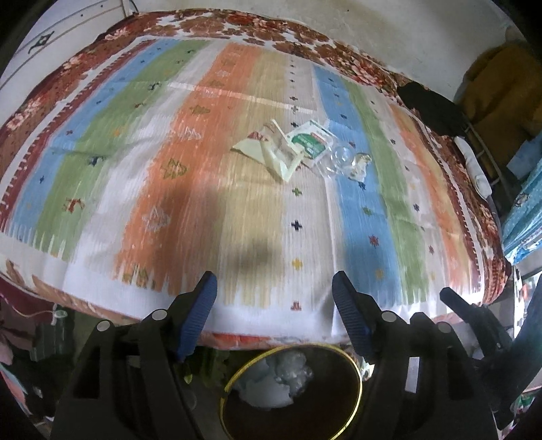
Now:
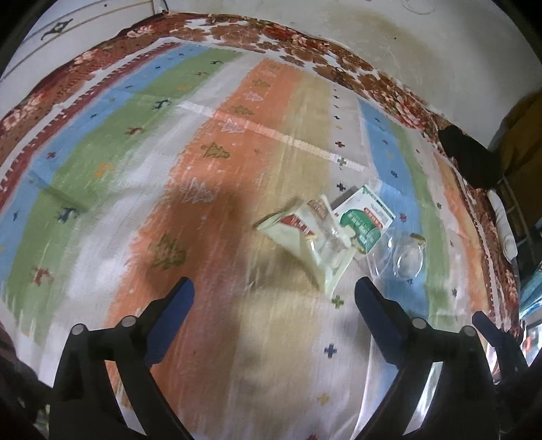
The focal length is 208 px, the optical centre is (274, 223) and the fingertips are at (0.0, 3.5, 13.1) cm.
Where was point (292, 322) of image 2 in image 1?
[263, 203]
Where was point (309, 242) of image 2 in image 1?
[266, 146]
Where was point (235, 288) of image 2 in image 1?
[221, 184]
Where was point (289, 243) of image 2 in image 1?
[255, 153]
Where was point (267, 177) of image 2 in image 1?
[238, 121]
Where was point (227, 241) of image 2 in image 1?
[213, 158]
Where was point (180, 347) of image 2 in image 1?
[184, 224]
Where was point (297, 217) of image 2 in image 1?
[257, 132]
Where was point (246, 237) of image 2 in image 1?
[226, 155]
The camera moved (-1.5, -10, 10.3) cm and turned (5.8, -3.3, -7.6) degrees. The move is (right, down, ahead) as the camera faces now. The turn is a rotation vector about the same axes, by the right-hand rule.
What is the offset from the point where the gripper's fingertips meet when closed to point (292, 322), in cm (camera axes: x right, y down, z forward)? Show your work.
Same point in image 1: (263, 203)
Lens distortion: too large to triangulate
Depth: about 19.5 cm
Right of the camera: about 1.8 cm
Down from the camera: about 10.1 cm
Offset = (right, down, depth) - fingertips = (1.8, 10.1, 19.5) - (0.0, 3.5, 13.1) = (1.8, 6.6, 6.4) cm
Would the fingertips close on that exact spot? no
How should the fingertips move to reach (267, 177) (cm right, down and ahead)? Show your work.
Same point in image 1: (238, 121)
Lens distortion: too large to triangulate
Depth: about 27.5 cm
Right of the camera: about -0.8 cm
Down from the camera: about -6.3 cm
Offset = (right, down, depth) - fingertips = (-0.8, -6.3, 27.5) - (0.0, 3.5, 13.1) = (-0.8, -9.8, 14.4) cm
Would the fingertips close on that exact spot? no
